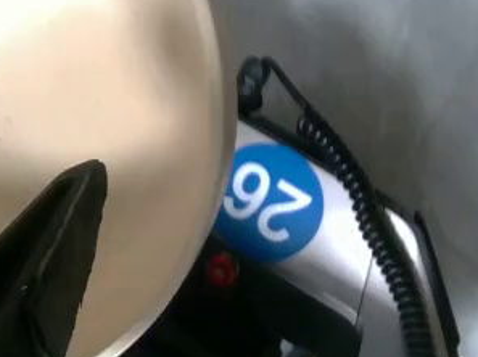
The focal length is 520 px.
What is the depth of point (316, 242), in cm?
47.5
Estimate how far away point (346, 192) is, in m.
0.46
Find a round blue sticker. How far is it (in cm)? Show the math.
Pixel: (269, 214)
Opposite edges: (257, 260), (289, 148)
Size in pixels = sqrt((289 - 257)**2 + (260 - 148)**2) = 116 px
Real size ~ 10.9 cm
Distance from the camera = focal length * real size / size in pixels = 520 * 10.9 / 116 = 48.9 cm
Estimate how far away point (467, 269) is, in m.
0.66
